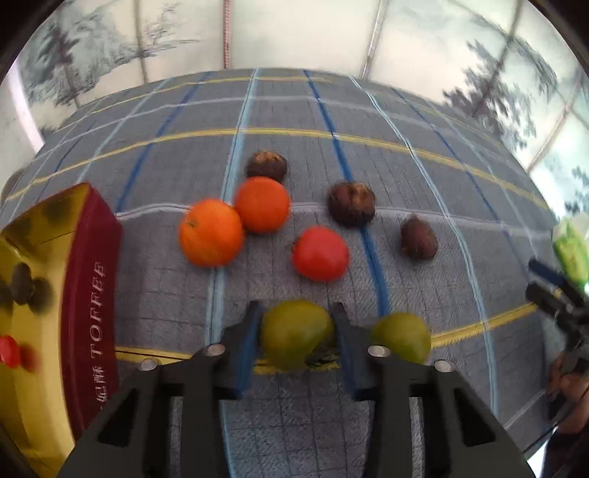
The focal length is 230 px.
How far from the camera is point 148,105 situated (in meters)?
0.261

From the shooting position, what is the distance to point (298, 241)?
0.421ft

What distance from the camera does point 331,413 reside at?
9.9cm

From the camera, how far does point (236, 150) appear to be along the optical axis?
199 mm

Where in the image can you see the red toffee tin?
(88, 294)

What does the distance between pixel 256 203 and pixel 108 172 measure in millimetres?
193

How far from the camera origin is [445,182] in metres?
0.219

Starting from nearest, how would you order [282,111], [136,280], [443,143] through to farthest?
[136,280] < [282,111] < [443,143]

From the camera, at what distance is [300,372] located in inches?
4.34

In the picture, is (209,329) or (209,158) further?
(209,158)

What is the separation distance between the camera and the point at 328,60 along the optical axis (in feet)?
1.895

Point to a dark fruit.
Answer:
[20,283]

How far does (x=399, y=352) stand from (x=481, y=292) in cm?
12.6

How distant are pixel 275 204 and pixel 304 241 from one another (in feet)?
0.103

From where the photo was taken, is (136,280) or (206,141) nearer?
(136,280)

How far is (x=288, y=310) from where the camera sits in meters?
0.101

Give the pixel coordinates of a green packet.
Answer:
(572, 246)

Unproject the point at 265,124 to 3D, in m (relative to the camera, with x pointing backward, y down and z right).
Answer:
(-0.229, -0.142, -0.034)

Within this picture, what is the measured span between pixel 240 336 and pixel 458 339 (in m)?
0.152

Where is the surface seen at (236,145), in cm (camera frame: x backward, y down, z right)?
(-20.4, -10.3, -5.8)

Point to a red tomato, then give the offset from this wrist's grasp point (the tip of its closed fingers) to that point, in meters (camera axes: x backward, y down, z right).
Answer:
[320,253], offset (0.008, -0.032, 0.014)
